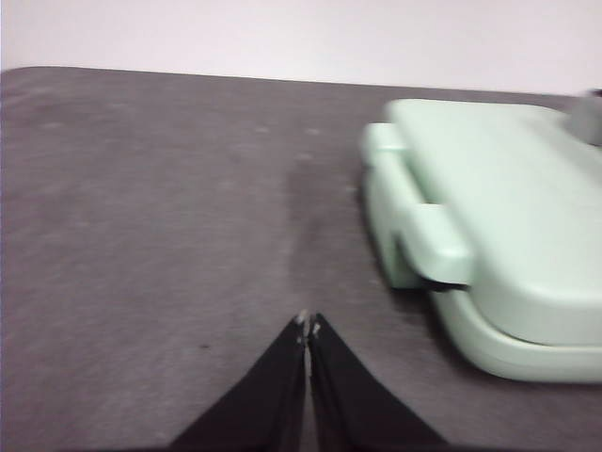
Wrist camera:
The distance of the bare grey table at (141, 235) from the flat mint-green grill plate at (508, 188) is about 27 cm.
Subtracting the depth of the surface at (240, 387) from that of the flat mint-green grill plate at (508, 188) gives 18 cm.
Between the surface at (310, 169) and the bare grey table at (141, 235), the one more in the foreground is the bare grey table at (141, 235).
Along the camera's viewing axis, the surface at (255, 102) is 60 cm out.
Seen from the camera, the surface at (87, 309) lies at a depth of 28 cm.
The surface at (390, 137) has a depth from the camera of 34 cm.
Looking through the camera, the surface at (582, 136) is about 33 cm away.
